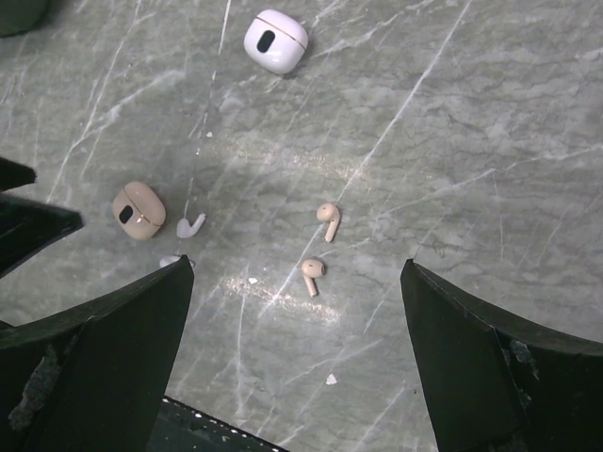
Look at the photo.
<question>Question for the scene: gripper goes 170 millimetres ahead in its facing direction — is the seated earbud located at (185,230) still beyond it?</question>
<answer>Nope</answer>
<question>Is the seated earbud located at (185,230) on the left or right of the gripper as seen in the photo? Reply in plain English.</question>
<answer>With respect to the fingers, the seated earbud located at (185,230) is located on the left.</answer>
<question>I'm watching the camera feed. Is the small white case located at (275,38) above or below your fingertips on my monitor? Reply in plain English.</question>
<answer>The small white case located at (275,38) appears above the fingertips in the image.</answer>
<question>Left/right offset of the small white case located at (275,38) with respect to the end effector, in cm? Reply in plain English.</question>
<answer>The left-right offset of the small white case located at (275,38) with respect to the end effector is 2.4 centimetres to the left.</answer>
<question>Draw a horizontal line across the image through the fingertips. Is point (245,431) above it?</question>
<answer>Nope.</answer>
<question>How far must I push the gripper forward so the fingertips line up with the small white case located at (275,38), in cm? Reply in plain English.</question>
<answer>The forward distance from the fingertips along the gripper's pointing direction to the small white case located at (275,38) is 23.1 centimetres.</answer>
